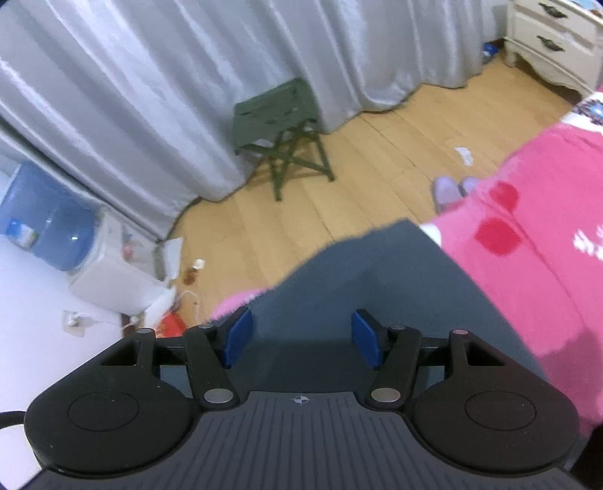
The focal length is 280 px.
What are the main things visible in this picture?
Gripper, dark grey cloth, pink bed cover, stool, curtains, water dispenser, slippers, white cabinet
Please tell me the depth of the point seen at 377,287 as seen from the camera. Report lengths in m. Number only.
0.160
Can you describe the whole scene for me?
This is a view of a bedroom with a black gripper with blue finger pads at the bottom, in front of a dark grey cloth and a bright pink bed cover. Behind them, a small green stool stands on a light wood floor beside long silvery curtains. A blue water bottle on a white dispenser is on the left, and part of a white cabinet shows at the top right.
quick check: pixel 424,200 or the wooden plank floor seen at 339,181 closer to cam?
pixel 424,200
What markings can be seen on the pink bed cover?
Red spots and a white design
